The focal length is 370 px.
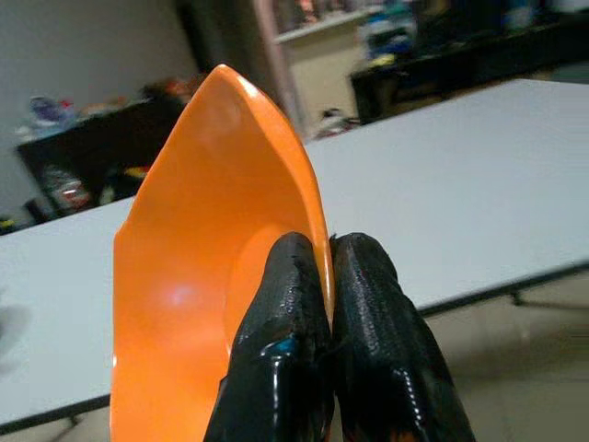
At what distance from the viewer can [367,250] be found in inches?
3.22

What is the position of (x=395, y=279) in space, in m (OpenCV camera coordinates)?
(0.022, 0.013, 0.078)

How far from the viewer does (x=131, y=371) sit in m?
0.188

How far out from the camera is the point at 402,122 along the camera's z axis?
886mm

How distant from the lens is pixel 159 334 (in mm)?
195

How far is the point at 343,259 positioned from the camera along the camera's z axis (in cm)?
8.1

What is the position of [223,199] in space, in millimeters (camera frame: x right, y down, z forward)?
(-31, -8, 172)

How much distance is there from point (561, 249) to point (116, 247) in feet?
1.131

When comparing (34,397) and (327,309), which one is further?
(34,397)

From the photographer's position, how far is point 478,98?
0.897 meters

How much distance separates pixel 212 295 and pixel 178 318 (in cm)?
2.2

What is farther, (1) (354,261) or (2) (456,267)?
(2) (456,267)

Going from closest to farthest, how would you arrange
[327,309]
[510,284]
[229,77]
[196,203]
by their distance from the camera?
1. [327,309]
2. [229,77]
3. [196,203]
4. [510,284]

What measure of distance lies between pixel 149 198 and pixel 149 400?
98 mm

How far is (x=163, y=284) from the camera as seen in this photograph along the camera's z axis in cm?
19.9

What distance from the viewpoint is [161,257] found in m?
0.198

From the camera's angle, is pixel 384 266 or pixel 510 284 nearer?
pixel 384 266

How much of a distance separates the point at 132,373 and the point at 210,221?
86mm

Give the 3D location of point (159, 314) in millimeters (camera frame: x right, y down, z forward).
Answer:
(-69, 51, 197)

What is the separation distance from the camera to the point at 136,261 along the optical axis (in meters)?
0.197

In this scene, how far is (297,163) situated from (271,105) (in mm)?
24

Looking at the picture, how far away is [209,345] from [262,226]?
0.069 m

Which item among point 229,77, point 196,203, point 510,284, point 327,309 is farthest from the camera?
point 510,284
